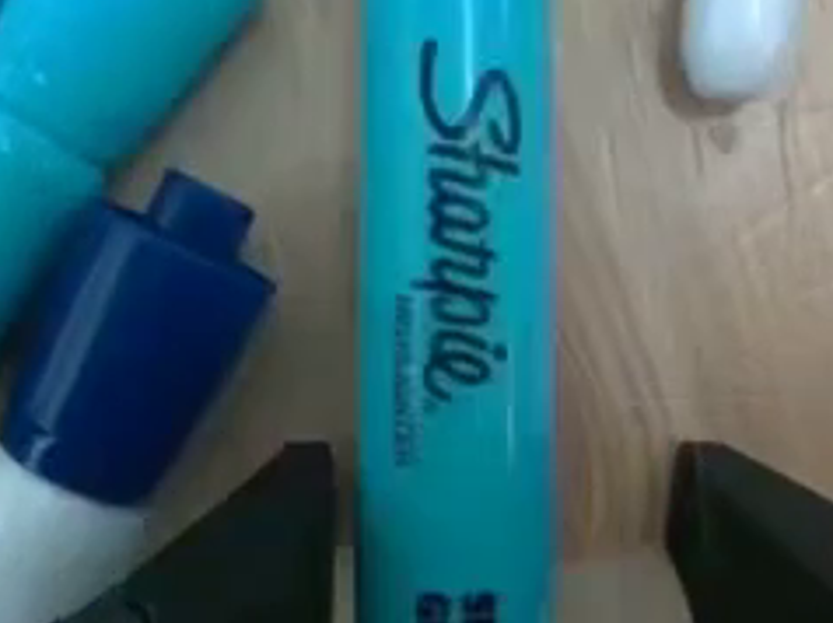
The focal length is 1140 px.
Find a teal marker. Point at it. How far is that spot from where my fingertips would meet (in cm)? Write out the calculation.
Where the fingertips would meet: at (511, 481), depth ≈ 10.9 cm
Teal marker: at (449, 250), depth ≈ 8.8 cm
Ahead = object depth − fingertip depth = 8.8 − 10.9 = -2.1 cm
Right of the fingertips ≈ -0.7 cm
Down from the fingertips ≈ -2.1 cm
Straight-line distance = √(ahead² + right² + down²) = √((-2.1)² + (-0.7)² + (-2.1)²) = 3.1 cm
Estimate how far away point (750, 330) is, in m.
0.103
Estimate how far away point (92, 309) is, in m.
0.091
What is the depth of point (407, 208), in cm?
8.8
